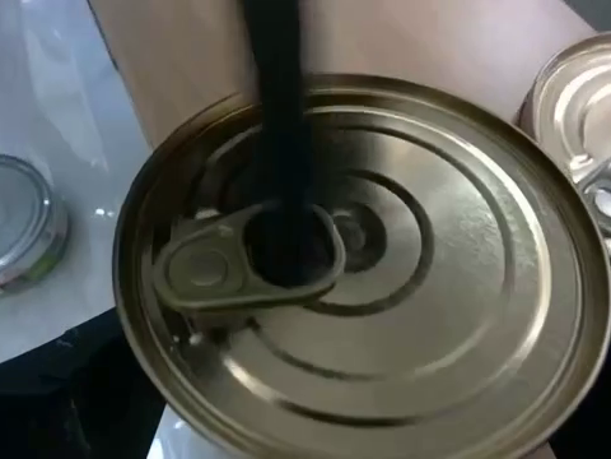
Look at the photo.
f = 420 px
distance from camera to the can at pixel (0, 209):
247 mm
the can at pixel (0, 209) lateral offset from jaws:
Left 199 mm
